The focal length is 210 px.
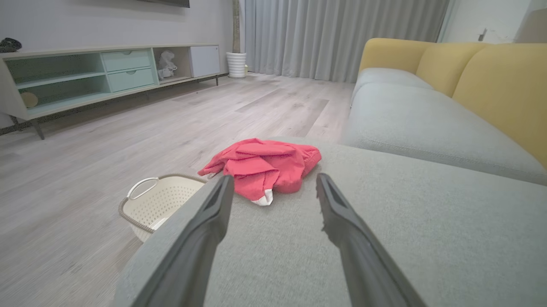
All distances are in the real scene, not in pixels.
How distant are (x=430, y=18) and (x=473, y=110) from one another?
2.713 metres

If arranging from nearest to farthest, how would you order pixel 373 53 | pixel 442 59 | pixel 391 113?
pixel 391 113 → pixel 442 59 → pixel 373 53

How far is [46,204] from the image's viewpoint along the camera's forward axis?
79.1 cm

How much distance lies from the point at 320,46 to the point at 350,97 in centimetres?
137.7

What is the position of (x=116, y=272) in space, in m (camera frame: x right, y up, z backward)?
(-0.457, -0.319, -0.585)

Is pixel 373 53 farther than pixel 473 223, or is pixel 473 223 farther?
pixel 373 53

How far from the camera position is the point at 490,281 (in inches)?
8.47

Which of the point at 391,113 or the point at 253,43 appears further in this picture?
the point at 253,43

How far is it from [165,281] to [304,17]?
410.2 centimetres

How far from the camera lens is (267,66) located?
12.814 ft

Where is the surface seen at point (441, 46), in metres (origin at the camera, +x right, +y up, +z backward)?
(1.497, 1.039, -1.790)

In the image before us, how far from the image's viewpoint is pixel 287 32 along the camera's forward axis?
3.525 m

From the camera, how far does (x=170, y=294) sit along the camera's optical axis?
2.20 inches

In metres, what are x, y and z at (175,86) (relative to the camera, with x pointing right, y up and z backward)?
(-1.249, 0.975, -2.649)

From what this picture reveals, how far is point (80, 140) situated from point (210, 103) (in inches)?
42.46

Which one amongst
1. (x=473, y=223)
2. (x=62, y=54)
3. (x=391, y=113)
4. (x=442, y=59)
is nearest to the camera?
(x=473, y=223)

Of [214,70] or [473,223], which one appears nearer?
[473,223]

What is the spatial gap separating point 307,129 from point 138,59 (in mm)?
1536

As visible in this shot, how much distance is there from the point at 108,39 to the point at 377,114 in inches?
90.08

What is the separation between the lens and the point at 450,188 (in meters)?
0.358

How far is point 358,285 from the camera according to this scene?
0.062 m

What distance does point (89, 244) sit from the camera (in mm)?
657

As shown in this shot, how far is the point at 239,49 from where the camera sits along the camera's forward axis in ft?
10.949
